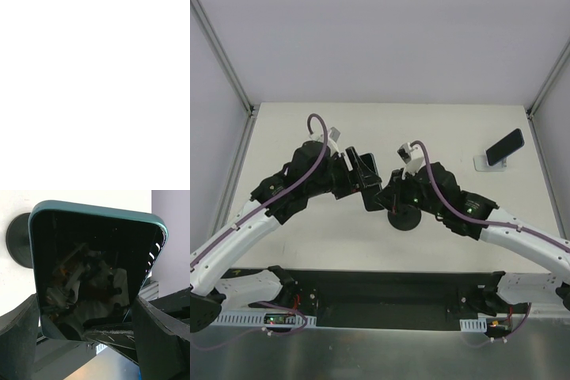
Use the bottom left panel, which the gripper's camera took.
- How far off is the phone located at x=93, y=268 from the hand's fingertips? Reply in plain English.
- The distance separating the phone located at x=93, y=268 from the fingertips is 0.043 m.
